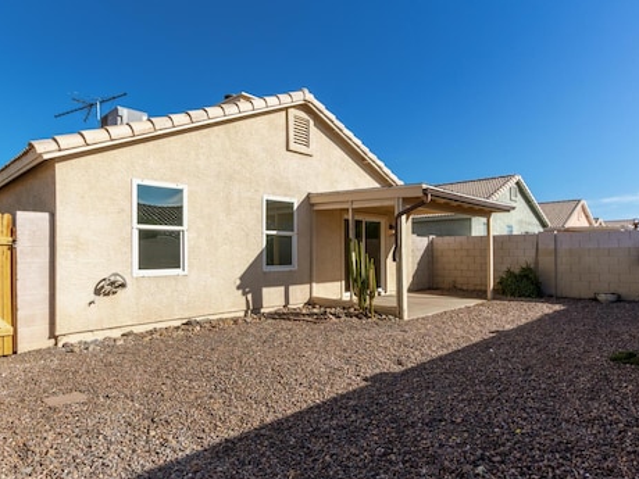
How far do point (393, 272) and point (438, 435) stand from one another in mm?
9240

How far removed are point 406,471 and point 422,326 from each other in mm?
5368

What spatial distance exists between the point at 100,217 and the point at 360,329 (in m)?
4.80

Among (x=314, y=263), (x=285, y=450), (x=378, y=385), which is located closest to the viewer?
(x=285, y=450)

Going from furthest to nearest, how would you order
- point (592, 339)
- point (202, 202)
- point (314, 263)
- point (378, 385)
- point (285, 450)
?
point (314, 263) > point (202, 202) > point (592, 339) > point (378, 385) > point (285, 450)

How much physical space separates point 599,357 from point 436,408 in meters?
3.17

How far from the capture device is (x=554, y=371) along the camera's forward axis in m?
4.94

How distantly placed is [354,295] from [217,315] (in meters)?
3.02

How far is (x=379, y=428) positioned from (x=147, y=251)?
5477 mm

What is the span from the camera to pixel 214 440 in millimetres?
3262

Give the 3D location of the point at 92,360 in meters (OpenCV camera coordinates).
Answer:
(-3.07, 1.63, 5.66)

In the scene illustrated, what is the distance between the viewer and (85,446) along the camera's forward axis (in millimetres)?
3172

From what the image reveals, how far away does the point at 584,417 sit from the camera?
3544 mm

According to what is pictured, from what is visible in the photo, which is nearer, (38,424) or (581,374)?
(38,424)

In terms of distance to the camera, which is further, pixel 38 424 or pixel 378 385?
pixel 378 385

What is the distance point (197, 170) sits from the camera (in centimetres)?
809

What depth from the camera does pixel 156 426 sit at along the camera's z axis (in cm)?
352

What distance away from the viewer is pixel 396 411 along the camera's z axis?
377 cm

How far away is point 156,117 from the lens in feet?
24.5

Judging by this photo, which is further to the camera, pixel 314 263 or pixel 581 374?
pixel 314 263

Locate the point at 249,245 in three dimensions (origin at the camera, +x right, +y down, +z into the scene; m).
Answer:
(-1.49, 0.12, 8.94)

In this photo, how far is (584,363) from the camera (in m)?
5.29

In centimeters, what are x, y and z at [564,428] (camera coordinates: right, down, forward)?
(195, 150, 332)
